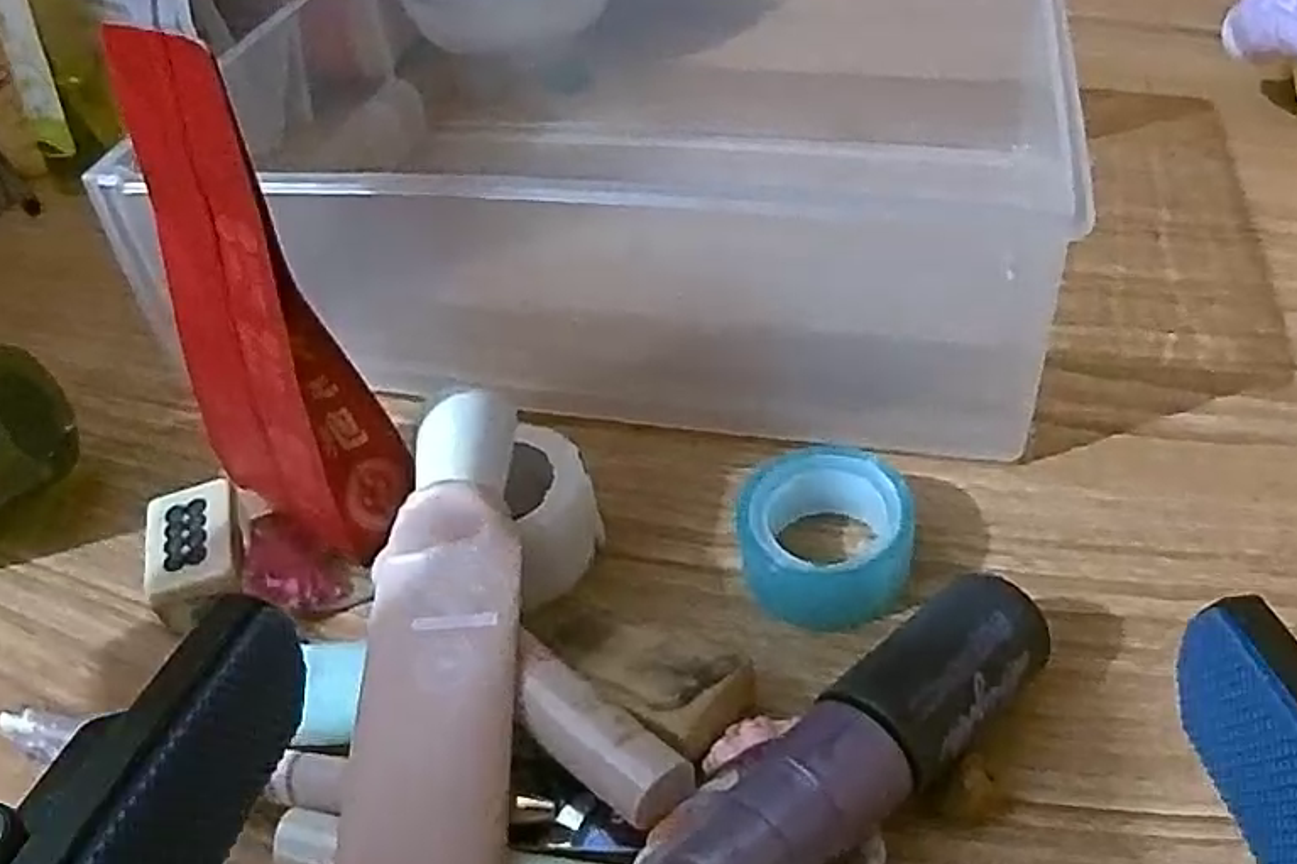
<question>After turning the printed photo 180 degrees, which side of the blue tape roll at (815, 479) is the red pouch at (298, 433) on, left or right? Format: JSON</question>
<answer>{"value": "right"}</answer>
<question>If this image were split down the middle into two tiles, which tile would lack the red pouch at (298, 433), left or right? Format: JSON</question>
<answer>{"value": "right"}</answer>
